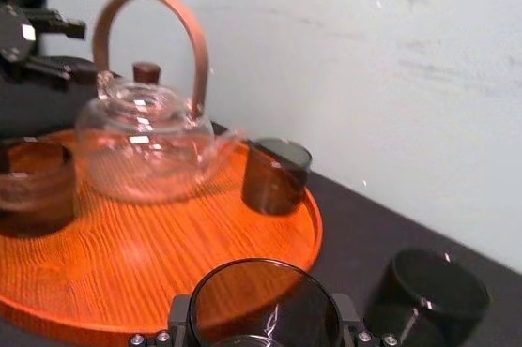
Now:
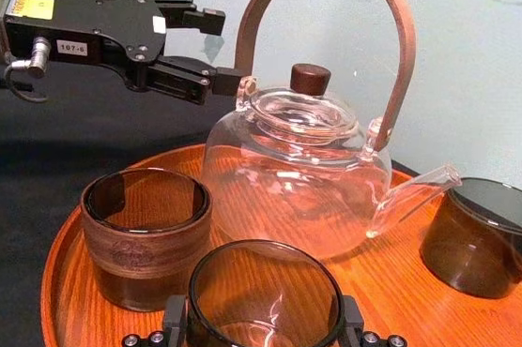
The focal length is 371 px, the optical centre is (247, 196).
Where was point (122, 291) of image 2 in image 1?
[11, 224]
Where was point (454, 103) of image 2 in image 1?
[277, 91]
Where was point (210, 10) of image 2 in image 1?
[73, 20]
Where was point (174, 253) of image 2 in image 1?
[47, 191]
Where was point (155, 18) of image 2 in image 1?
[24, 26]
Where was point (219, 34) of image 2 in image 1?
[82, 38]
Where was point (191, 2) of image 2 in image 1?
[57, 14]
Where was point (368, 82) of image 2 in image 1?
[221, 77]
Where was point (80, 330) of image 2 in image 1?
out of view
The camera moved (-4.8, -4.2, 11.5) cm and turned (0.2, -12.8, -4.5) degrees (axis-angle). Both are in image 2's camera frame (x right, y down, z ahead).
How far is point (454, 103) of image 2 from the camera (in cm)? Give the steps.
In image 1: (277, 91)
Lens distortion: small
With the camera's turn undone = (277, 91) rotated by (-0.2, 12.8, 4.5) degrees = (372, 94)
Parallax in x = 372 − 454 = -82 px
Pixels from centre = 372 − 247 = 125 px
Depth = (focal length × move right − pixels from centre × move ahead) / parallax = (371 × (-4.8) − 125 × 11.5) / (-82) = (-1780.8 − 1437.5) / (-82) = -3218.3 / (-82) = 39.2 cm
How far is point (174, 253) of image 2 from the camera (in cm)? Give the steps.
In image 1: (47, 191)
Lens distortion: small
With the camera's turn undone = (47, 191) rotated by (-0.2, 12.8, 4.5) degrees = (145, 181)
Parallax in y = 181 − 253 = -72 px
Pixels from centre = 181 − 196 = -15 px
Depth = (focal length × move down − pixels from centre × move ahead) / parallax = (371 × (-4.2) − (-15) × 11.5) / (-72) = (-1558.2 − (-172.5)) / (-72) = -1385.7 / (-72) = 19.2 cm
